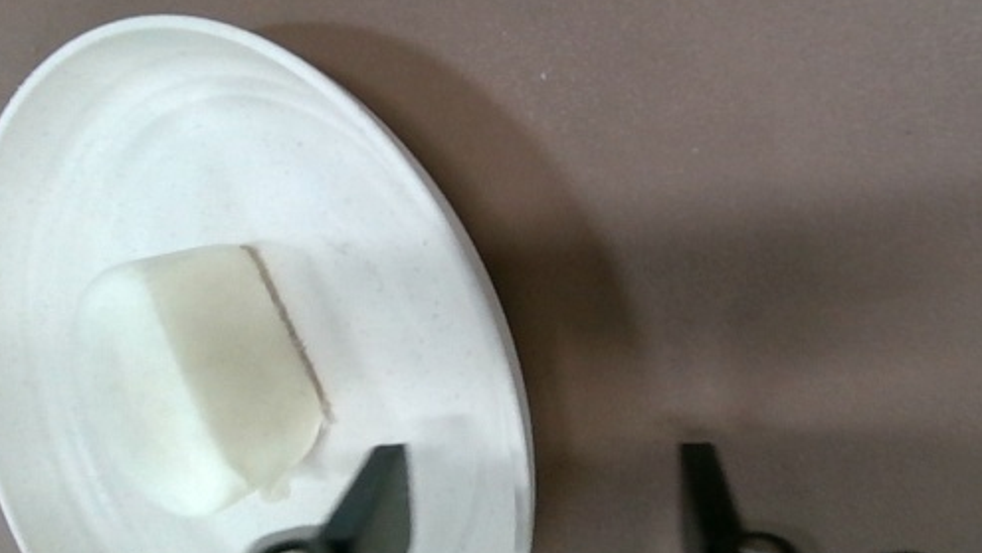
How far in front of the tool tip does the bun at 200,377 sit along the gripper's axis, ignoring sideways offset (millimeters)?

17 mm

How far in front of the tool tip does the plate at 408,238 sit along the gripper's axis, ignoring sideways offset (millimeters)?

20 mm

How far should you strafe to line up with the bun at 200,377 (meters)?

left by 0.081 m

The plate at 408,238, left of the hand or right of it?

left

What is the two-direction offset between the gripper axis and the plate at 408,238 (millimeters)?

left by 32 mm / up by 49 mm

